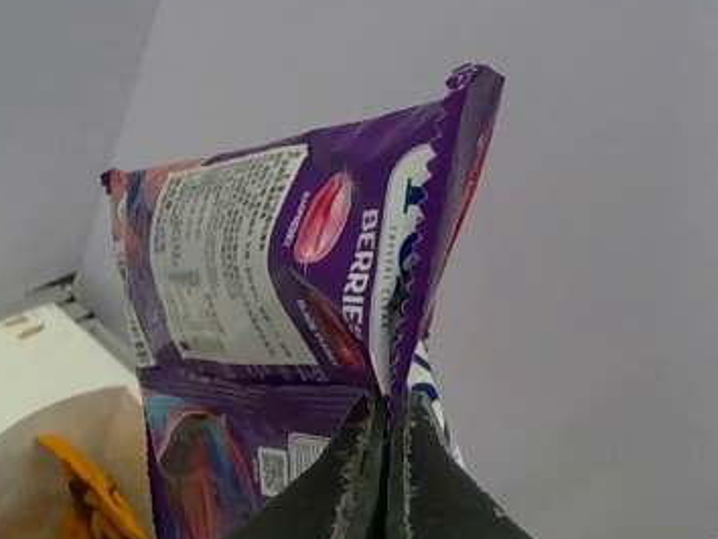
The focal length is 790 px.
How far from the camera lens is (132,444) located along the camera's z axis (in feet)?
1.442

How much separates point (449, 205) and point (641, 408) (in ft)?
1.768

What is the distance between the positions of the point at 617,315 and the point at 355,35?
31.4 cm

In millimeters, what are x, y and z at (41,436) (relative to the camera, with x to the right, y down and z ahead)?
(-156, 83, 408)

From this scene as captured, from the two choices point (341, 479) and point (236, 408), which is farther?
point (236, 408)

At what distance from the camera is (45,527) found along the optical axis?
448 mm

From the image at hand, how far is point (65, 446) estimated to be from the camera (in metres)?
0.414

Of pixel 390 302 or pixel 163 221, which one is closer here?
pixel 390 302

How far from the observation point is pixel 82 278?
3.003 ft

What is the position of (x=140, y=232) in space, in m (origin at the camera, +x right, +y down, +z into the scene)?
(-0.053, -0.009, 0.199)

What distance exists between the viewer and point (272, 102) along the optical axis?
0.725 meters

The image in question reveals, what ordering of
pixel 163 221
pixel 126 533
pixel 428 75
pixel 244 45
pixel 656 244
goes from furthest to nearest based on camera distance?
pixel 244 45 → pixel 428 75 → pixel 656 244 → pixel 126 533 → pixel 163 221

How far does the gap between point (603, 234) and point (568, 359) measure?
0.366 ft

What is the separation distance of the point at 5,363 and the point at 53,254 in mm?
142

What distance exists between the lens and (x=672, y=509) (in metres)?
0.625

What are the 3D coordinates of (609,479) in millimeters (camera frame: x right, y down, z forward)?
(212, 177, 648)

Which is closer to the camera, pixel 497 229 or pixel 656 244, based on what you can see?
pixel 656 244

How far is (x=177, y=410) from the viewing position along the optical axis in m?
0.195

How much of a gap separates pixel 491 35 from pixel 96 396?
0.385 meters

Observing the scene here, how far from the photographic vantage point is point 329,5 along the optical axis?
2.191 ft

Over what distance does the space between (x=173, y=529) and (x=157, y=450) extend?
0.020m

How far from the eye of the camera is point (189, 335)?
18.5cm

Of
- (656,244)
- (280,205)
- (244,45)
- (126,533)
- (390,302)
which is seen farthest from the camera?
(244,45)
